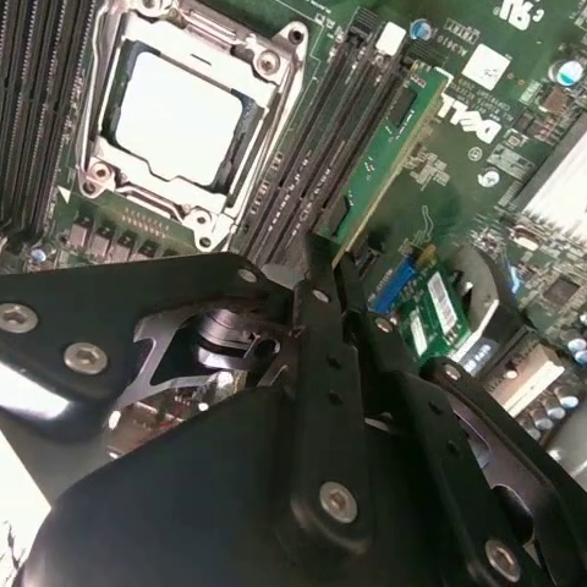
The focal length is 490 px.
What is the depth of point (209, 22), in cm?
17.1
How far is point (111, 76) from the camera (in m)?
0.184
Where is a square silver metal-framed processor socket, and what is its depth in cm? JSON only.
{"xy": [186, 116], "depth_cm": 18.7}
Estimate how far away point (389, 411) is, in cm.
10.1
